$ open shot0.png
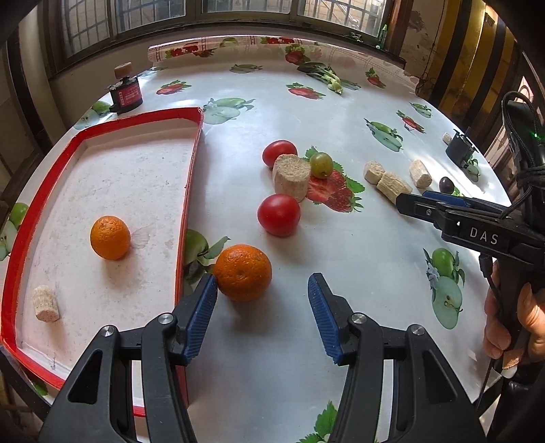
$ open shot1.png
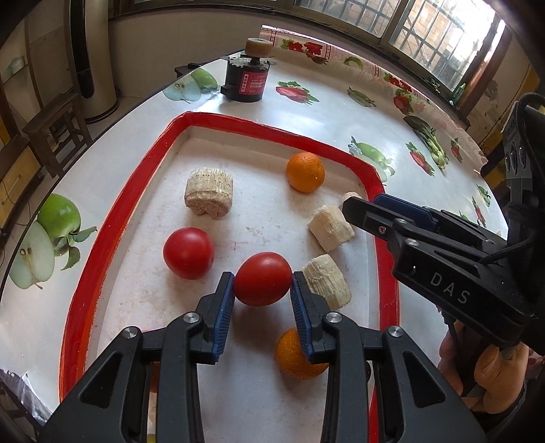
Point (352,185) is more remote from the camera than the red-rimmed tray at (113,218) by ten centimetres.
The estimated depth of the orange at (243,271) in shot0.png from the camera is twelve centimetres.
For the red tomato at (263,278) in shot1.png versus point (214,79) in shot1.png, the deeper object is point (214,79) in shot1.png.
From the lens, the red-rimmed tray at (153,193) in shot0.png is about eighteen centimetres away.
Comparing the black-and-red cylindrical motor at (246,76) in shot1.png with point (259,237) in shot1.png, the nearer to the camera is point (259,237) in shot1.png.
